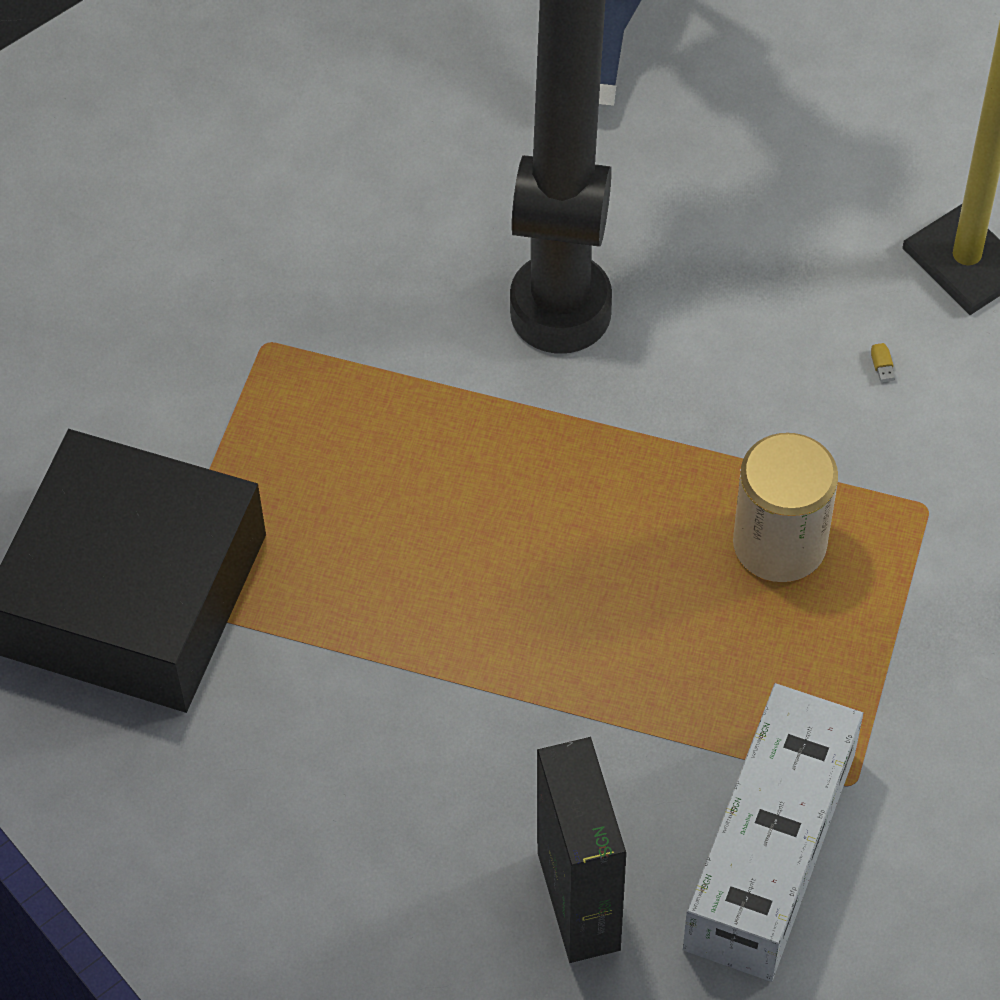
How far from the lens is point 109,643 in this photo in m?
2.159

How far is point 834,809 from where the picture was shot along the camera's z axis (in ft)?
7.086

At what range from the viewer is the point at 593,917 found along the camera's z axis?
2045 millimetres

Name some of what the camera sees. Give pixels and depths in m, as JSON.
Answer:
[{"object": "plug", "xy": [882, 362], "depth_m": 2.365}, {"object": "can", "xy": [784, 507], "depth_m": 2.177}]

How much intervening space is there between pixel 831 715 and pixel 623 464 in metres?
0.310

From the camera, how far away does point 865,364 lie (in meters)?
2.377

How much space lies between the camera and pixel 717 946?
2.079 meters

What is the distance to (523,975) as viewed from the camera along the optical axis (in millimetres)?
2102

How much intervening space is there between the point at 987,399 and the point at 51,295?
30.74 inches

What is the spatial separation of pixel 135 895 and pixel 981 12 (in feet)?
3.593

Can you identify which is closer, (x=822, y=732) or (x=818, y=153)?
(x=822, y=732)

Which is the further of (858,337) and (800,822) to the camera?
(858,337)

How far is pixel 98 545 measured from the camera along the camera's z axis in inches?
86.73

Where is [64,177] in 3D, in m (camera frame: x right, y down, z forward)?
(-0.375, -0.277, 2.488)

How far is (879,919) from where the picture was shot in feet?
6.961

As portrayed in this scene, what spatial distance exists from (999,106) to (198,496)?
0.687 metres

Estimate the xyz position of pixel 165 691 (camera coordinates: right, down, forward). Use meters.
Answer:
(-0.254, 0.145, 2.195)

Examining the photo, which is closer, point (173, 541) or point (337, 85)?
point (173, 541)
